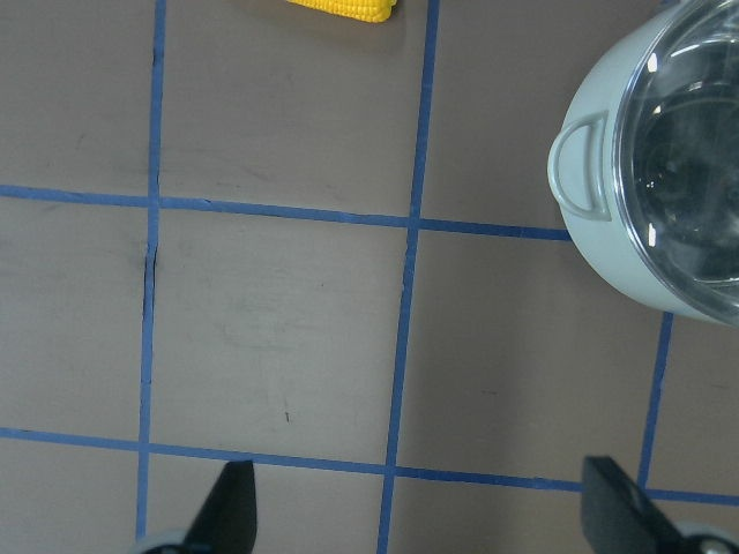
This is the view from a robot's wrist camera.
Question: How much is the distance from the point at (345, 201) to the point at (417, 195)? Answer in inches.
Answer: around 2.6 inches

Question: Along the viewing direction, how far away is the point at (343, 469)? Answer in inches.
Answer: around 20.3 inches

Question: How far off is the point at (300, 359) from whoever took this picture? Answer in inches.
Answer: around 19.9 inches

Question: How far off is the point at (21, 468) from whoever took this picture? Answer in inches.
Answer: around 20.7 inches

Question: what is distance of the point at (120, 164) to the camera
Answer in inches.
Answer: around 19.2 inches

